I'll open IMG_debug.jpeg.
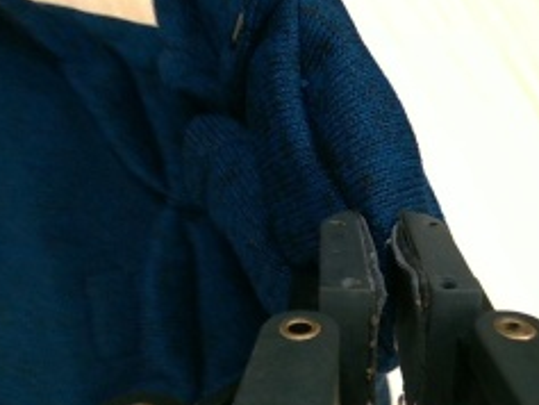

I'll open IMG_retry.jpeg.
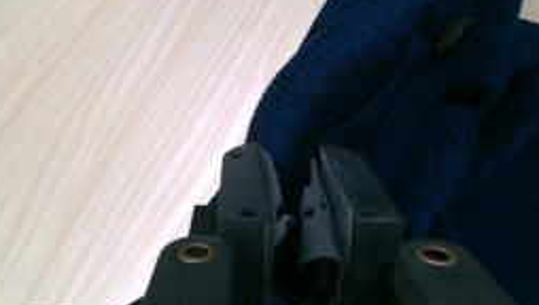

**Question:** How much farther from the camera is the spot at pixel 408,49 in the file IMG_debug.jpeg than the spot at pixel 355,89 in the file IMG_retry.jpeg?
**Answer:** 22.2 cm

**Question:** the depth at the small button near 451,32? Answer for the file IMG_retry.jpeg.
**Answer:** 10.1 cm

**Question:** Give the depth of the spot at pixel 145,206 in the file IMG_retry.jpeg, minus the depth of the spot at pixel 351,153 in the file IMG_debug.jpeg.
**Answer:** 13.2 cm

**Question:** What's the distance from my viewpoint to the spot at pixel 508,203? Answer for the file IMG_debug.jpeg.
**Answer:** 29.0 cm

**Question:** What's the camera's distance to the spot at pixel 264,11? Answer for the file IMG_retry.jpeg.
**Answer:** 30.1 cm

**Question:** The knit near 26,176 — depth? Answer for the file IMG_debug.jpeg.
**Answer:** 21.7 cm

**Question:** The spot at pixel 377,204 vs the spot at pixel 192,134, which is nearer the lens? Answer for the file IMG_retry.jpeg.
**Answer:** the spot at pixel 377,204

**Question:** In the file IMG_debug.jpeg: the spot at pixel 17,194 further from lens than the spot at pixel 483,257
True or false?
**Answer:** false

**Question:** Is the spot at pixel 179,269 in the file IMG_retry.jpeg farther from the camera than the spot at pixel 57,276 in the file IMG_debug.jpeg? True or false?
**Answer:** false

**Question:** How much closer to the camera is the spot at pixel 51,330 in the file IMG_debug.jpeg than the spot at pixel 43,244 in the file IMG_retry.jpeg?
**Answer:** 5.7 cm

